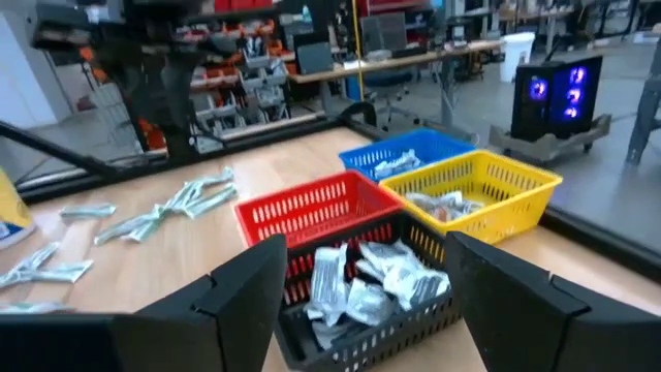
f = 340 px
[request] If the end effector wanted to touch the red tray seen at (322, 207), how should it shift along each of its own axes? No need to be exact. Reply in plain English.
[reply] The TCP reaches the red tray seen at (322, 207) after a tool-frame translation of 2 cm to the left, 11 cm down and 28 cm forward.
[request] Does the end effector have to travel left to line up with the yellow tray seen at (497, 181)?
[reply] no
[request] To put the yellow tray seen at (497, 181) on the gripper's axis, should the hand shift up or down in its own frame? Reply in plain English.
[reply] To aim directly at the yellow tray seen at (497, 181), the end effector must shift, in its own frame, down.
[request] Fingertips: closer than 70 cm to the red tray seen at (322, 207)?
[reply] yes
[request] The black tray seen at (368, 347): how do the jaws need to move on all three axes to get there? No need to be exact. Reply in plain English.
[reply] Getting the fingertips onto the black tray seen at (368, 347) requires moving 1 cm to the right, 12 cm down and 7 cm forward.
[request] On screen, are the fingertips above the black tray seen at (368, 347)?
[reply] Yes.
